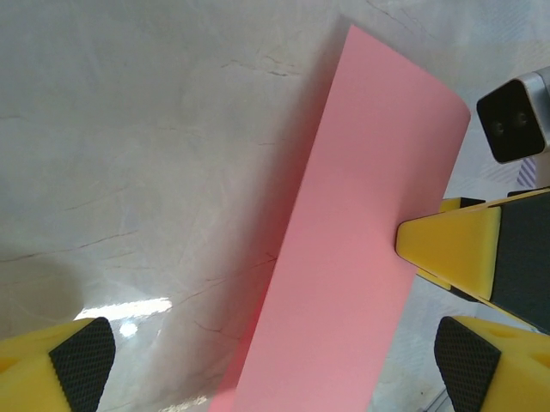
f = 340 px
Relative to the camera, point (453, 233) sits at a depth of 13.3 centimeters.
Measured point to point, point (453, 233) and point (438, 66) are 15.4 centimeters apart.
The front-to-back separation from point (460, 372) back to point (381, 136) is 6.5 centimeters.
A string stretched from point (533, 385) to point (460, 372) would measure 2.3 centimeters.
